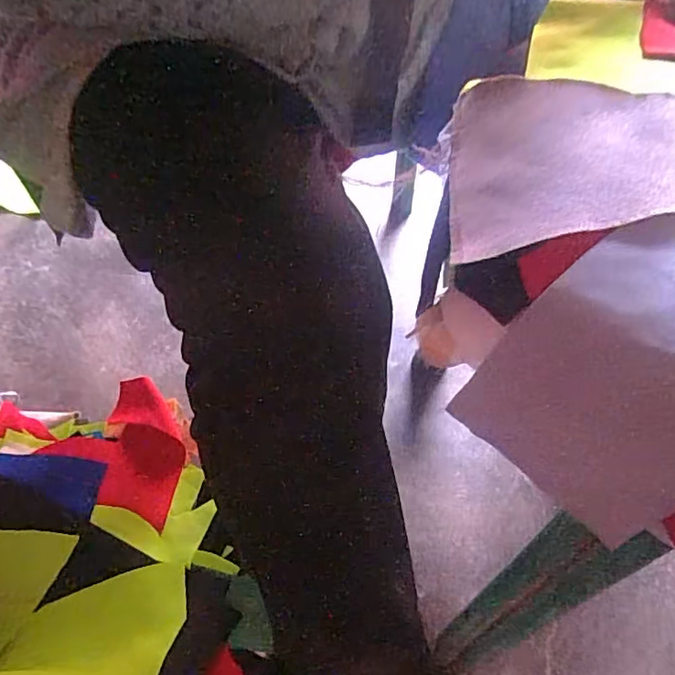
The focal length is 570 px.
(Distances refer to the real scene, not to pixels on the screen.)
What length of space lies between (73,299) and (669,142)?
2.340ft

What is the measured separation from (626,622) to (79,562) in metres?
0.52

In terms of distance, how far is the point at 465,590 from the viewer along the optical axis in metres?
0.56

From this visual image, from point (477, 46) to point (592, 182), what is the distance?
24.9cm

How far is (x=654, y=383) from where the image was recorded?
0.671 feet

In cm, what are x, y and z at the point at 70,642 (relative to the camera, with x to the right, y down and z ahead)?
(-21.8, 25.2, 43.1)

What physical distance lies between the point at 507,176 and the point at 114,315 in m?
0.61

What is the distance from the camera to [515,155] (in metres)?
0.27

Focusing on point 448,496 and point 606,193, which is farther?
point 448,496

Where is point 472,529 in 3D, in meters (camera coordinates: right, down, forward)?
(0.148, 0.214, 0.598)

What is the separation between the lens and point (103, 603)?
45.3 centimetres

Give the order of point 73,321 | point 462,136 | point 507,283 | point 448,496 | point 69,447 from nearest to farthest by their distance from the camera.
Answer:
point 507,283
point 462,136
point 69,447
point 448,496
point 73,321

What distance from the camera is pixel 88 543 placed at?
1.562ft

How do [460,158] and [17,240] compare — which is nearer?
[460,158]

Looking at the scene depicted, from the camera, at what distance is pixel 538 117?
274 millimetres

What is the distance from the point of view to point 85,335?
2.391 feet

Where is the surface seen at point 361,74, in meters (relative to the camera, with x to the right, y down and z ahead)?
(0.015, -0.163, 0.392)

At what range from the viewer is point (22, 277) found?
78.0 centimetres

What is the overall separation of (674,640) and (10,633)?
61.1 cm

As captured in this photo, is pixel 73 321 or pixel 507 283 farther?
pixel 73 321

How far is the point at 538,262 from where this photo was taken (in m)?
0.23

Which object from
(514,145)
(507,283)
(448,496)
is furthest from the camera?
(448,496)

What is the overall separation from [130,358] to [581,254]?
0.60 meters
